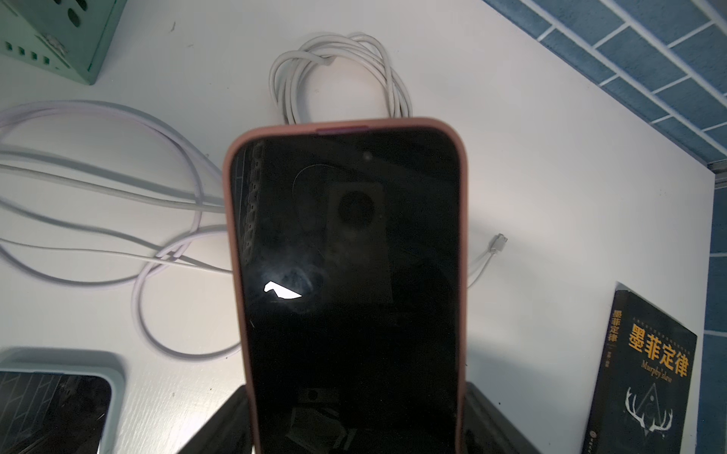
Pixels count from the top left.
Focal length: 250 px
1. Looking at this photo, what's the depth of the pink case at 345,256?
74 mm.
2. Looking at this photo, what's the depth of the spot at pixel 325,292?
76 mm.
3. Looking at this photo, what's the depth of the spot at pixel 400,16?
262 mm.
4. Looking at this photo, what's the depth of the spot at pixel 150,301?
182 mm.
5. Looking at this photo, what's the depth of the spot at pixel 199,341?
189 mm.
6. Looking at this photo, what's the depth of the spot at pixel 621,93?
374 mm.
